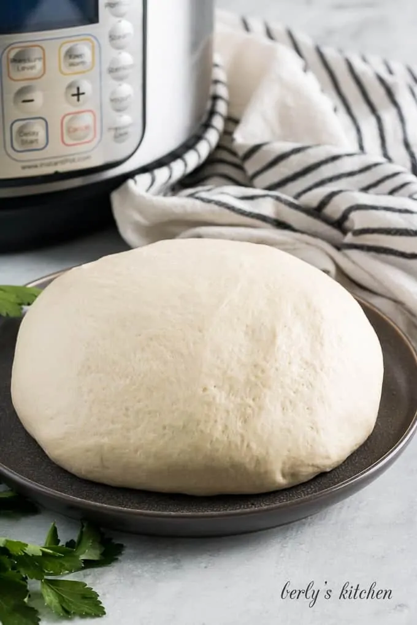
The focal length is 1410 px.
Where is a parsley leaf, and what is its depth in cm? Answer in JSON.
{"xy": [71, 598], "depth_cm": 67.7}
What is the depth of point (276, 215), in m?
0.940
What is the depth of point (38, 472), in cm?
72.4
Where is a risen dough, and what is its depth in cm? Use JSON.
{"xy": [197, 369], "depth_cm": 71.2}
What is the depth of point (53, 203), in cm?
91.1
